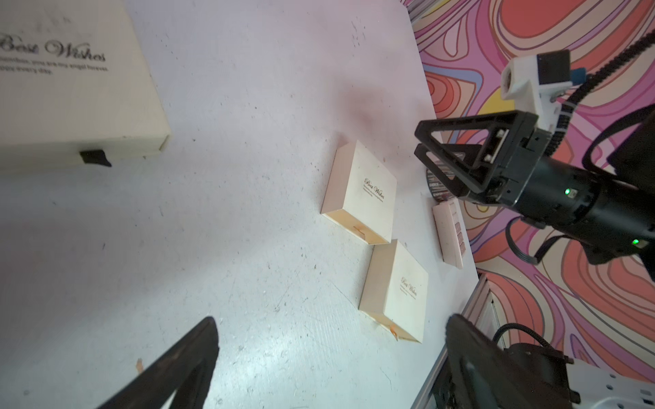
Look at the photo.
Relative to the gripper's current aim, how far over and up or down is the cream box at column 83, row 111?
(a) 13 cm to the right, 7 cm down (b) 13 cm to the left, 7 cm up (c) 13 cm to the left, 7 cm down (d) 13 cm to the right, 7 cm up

b

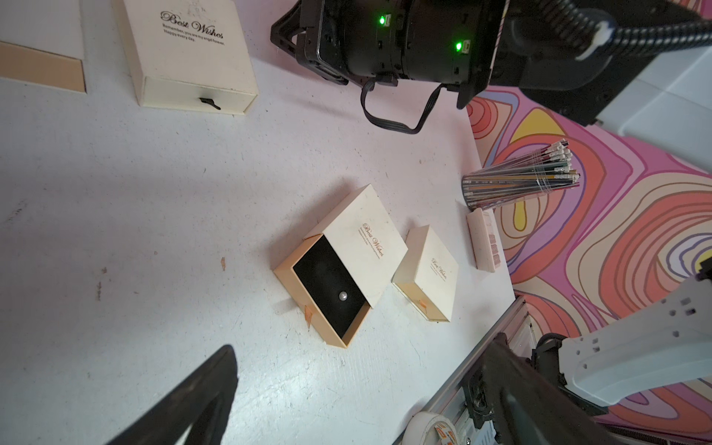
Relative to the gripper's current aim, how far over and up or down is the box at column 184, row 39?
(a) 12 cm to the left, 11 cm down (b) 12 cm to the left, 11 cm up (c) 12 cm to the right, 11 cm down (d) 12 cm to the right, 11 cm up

b

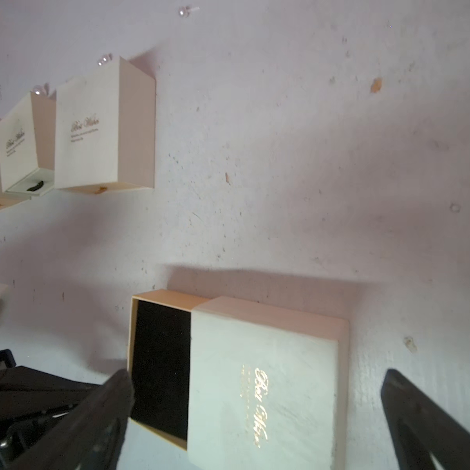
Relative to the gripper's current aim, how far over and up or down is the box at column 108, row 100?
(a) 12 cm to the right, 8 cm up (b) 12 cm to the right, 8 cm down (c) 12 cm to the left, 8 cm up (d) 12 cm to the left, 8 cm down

c

